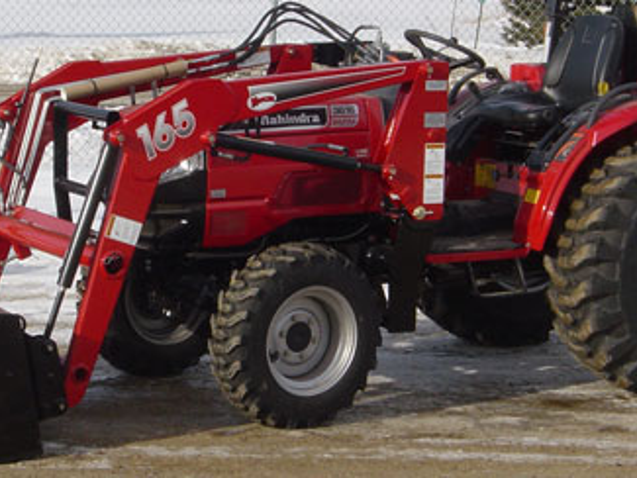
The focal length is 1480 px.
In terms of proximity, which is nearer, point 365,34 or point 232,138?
point 232,138

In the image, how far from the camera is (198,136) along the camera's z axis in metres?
5.20

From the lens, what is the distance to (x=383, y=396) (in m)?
6.08

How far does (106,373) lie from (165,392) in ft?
1.39

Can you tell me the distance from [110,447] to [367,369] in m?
1.01

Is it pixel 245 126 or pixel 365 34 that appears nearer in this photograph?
pixel 245 126

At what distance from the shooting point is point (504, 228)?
628 cm

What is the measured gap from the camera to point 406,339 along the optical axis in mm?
7237

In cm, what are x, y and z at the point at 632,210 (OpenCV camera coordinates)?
(123, -11, 586)

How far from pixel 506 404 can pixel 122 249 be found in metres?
1.84

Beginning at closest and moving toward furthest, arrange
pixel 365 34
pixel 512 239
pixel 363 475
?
pixel 363 475
pixel 512 239
pixel 365 34

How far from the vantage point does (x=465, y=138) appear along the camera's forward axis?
6.43 meters

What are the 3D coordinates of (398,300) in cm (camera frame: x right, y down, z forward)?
(32, 24, 582)

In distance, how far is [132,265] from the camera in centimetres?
574

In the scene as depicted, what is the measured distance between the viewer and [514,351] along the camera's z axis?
278 inches

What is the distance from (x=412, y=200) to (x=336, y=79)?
580 mm

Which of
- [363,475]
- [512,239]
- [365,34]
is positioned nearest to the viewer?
[363,475]

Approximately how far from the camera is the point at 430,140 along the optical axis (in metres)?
5.74

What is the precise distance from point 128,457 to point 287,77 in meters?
1.49

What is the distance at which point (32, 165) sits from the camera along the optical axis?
19.1 feet

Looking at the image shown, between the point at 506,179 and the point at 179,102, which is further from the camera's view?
the point at 506,179

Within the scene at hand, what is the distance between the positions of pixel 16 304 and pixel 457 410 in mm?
2882

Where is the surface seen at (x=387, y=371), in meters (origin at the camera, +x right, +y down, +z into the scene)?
(0.30, 0.58, 6.54)
